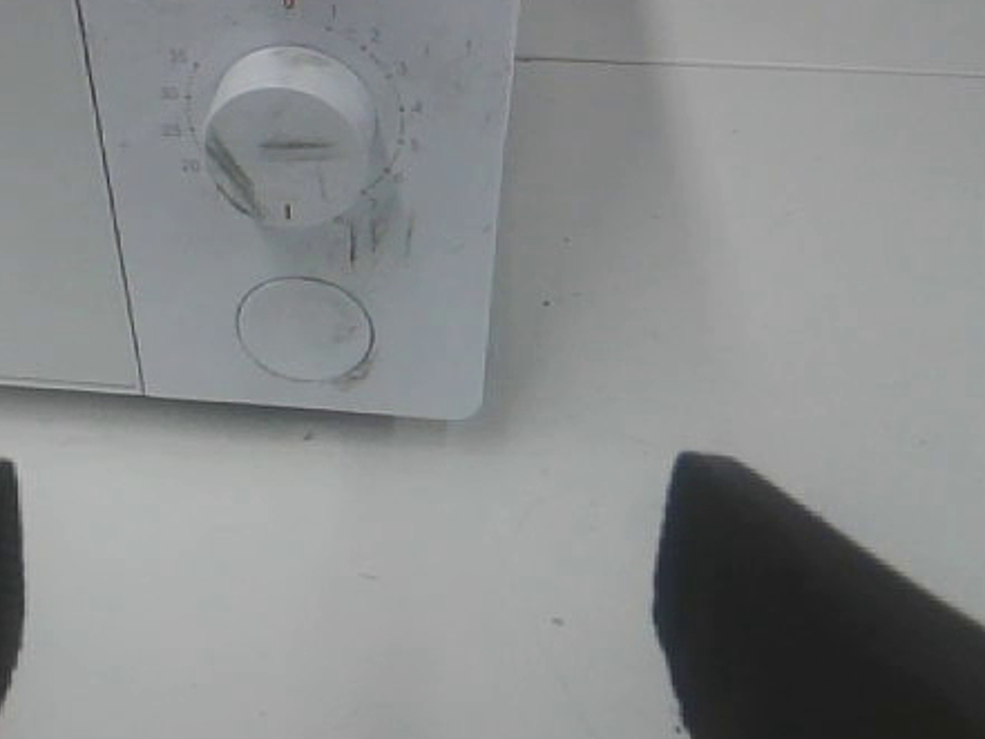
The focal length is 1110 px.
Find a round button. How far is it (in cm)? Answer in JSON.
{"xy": [300, 324], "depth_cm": 28.3}
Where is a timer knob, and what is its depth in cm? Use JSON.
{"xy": [287, 141], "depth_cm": 23.2}
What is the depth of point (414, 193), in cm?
25.5
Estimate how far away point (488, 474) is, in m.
0.304
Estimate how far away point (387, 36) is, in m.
0.233
